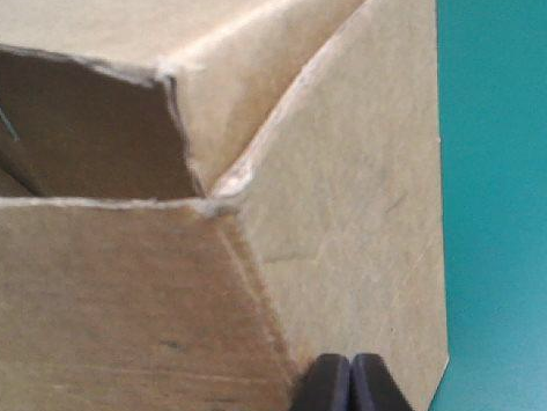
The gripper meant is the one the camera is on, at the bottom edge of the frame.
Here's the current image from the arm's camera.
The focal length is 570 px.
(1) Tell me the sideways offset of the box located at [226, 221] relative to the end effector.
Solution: Left by 1.9 cm.
